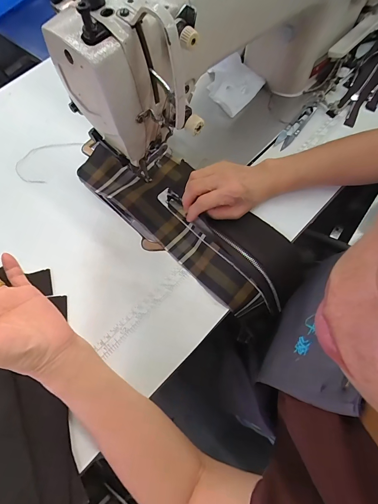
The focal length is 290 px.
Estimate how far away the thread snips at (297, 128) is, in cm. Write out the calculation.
Edges: (317, 106), (279, 149)
True span ≈ 9.0 cm
Span in pixels = sqrt((317 - 279)^2 + (149 - 106)^2) = 57 px
Depth = focal length * true span / span in pixels = 290 * 9.0 / 57 = 45.8 cm
